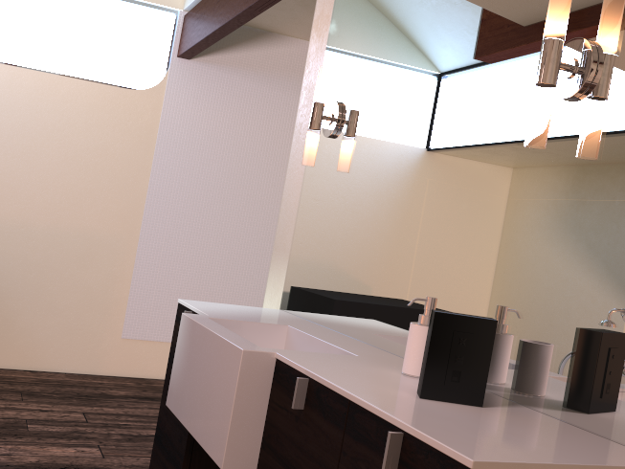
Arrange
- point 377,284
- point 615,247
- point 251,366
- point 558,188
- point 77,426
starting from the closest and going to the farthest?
point 615,247 → point 558,188 → point 251,366 → point 377,284 → point 77,426

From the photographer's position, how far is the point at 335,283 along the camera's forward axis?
8.41 feet

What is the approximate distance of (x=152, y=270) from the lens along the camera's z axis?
19.1 ft

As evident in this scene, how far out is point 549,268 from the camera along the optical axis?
5.29 feet

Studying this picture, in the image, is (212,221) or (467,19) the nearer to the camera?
(467,19)

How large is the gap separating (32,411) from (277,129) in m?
2.60

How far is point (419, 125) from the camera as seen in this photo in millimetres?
2226

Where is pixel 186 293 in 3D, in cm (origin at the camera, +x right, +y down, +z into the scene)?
(-87, 41, 591)

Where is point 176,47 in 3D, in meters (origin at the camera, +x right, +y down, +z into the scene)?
(-0.92, -1.27, 5.82)

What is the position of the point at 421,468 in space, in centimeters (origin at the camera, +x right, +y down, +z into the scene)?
(16, 35, 124)

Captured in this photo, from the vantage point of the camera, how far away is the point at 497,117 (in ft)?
6.17

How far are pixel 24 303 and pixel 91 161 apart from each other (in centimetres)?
102

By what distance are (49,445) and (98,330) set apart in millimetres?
1827

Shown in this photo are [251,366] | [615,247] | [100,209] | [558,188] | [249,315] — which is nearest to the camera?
[615,247]

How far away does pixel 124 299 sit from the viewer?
577 cm

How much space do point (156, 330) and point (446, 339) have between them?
4.54m

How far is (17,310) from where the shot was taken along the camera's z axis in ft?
18.2

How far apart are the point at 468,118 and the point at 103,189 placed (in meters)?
4.08

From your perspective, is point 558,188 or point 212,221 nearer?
point 558,188

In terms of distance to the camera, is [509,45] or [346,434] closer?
[346,434]

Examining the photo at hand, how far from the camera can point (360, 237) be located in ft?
8.04

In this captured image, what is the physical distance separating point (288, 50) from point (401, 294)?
4231mm

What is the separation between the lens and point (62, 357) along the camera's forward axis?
5.66 meters
